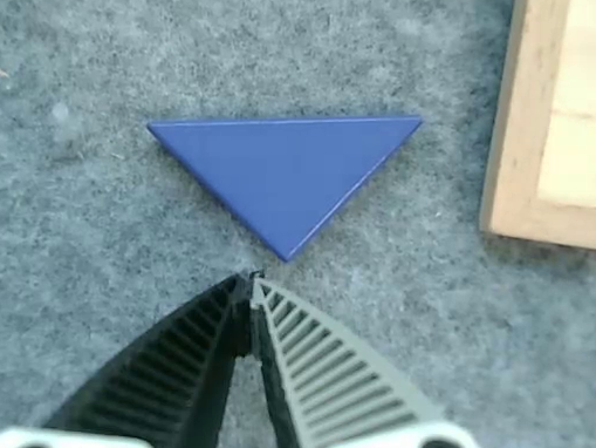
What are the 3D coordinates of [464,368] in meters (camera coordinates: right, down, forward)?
(0.038, 0.034, 0.127)

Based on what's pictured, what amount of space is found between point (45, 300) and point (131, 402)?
53 mm

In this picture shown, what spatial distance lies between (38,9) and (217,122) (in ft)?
0.182

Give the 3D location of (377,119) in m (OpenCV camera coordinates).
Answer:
(0.018, -0.024, 0.120)

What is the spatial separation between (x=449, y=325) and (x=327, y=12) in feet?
0.261

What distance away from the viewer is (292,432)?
84mm

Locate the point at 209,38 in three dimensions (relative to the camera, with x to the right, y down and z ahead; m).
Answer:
(-0.022, -0.045, 0.127)

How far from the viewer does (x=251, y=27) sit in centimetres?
12.7

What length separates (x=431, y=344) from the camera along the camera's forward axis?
127 mm

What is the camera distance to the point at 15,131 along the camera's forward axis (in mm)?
126

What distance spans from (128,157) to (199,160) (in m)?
0.021

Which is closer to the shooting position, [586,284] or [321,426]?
[321,426]

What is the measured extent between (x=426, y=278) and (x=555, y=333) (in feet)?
0.104

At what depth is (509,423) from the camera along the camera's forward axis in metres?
0.127

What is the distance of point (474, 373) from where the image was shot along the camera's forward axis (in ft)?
0.416

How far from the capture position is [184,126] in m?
0.117

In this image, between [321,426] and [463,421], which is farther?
[463,421]

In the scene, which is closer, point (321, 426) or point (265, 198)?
point (321, 426)

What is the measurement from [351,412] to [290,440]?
11 millimetres

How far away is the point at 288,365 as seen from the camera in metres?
0.095

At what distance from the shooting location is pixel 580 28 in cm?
12.0
